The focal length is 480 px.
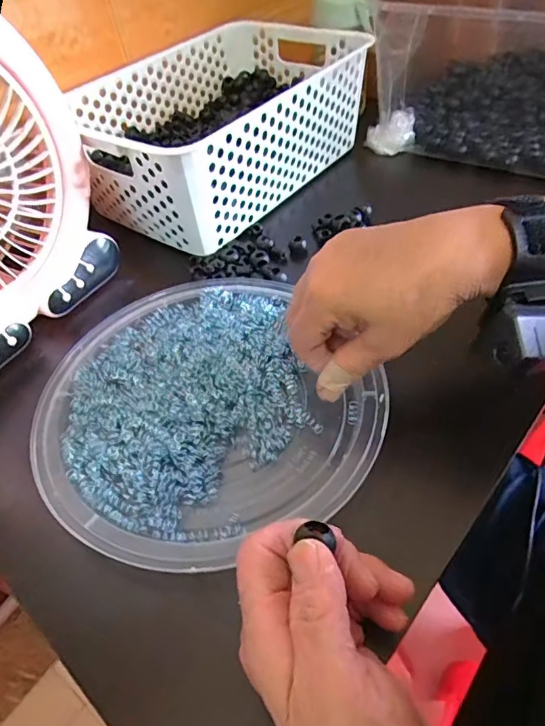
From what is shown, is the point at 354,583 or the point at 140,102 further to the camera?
the point at 140,102

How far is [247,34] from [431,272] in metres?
0.518

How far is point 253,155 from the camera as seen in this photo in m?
0.434

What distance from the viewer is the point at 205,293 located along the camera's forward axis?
40.8 centimetres

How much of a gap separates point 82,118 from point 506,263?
44.8 centimetres

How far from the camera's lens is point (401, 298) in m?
0.258

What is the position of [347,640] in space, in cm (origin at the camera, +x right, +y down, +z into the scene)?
(2.7, 10.0, 17.5)

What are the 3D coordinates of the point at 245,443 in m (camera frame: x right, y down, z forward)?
(-0.018, 0.053, 0.318)

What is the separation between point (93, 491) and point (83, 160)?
0.275m

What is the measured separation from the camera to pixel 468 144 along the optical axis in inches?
21.10

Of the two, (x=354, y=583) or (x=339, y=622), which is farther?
(x=354, y=583)

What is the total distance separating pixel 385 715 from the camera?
0.161 m

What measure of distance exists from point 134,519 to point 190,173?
0.266 meters

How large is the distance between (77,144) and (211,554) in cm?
34.6

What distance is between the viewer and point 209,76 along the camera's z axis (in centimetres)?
60.8

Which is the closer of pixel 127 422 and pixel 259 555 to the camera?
pixel 259 555

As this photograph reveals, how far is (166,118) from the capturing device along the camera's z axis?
22.82 inches

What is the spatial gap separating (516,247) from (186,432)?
0.727 feet

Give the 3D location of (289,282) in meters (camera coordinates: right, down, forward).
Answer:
(0.014, -0.070, 0.417)

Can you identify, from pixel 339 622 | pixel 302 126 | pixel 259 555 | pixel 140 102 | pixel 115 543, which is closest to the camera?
pixel 339 622

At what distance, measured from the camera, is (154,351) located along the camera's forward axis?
371mm

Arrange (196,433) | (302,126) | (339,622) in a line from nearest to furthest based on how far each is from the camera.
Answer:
(339,622), (196,433), (302,126)

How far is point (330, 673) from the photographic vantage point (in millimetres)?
167
